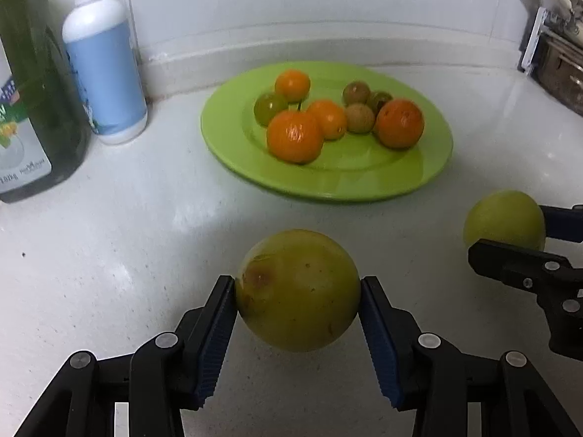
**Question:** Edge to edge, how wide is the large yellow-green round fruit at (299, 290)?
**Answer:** 4.4 cm

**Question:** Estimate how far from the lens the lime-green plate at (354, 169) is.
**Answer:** 22.0 cm

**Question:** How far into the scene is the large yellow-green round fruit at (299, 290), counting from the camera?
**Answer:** 9.6 cm

